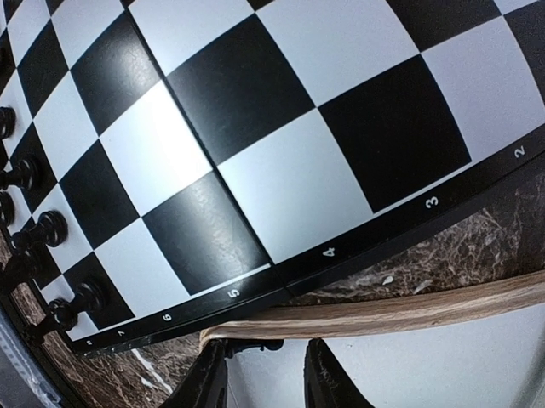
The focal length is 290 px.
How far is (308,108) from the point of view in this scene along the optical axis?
0.071 metres

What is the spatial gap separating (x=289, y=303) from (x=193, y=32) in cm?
9.7

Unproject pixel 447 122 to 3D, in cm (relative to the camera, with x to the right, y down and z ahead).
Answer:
(4.7, -2.1, 6.3)

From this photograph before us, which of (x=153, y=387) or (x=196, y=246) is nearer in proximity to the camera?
(x=196, y=246)

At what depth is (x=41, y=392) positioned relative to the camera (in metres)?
0.191

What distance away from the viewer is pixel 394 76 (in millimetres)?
64

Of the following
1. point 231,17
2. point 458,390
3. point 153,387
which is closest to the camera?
point 231,17

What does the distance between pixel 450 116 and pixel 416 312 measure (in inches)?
2.47

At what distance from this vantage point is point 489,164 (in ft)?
0.205

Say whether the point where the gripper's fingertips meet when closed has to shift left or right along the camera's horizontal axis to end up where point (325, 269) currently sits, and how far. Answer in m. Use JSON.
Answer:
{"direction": "right", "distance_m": 0.017}

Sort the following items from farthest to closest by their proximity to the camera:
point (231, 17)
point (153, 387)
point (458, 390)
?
point (153, 387) → point (458, 390) → point (231, 17)

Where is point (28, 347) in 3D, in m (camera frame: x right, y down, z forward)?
(-0.214, 0.129, 0.181)

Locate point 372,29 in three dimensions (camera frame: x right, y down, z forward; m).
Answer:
(0.027, -0.045, 0.062)

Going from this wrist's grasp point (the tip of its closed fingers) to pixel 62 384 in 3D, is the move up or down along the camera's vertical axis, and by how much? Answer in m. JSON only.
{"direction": "down", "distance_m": 0.107}

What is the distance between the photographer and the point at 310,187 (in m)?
0.076

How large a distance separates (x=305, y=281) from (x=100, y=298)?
0.083 metres

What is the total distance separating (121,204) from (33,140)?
5.8 cm

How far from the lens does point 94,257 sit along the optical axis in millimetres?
102

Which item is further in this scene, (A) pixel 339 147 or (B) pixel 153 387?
(B) pixel 153 387

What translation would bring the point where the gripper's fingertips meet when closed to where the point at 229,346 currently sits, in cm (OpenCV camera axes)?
(-1.4, 0.2, 0.7)

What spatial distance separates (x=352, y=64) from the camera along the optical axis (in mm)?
65

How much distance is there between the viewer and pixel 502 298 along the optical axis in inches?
2.92

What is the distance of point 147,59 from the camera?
7.7cm

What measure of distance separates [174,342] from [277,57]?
12.7 cm

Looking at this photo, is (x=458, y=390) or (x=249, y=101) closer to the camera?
(x=249, y=101)

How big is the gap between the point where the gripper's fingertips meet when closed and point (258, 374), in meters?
0.035

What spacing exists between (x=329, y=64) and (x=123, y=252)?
0.298 ft
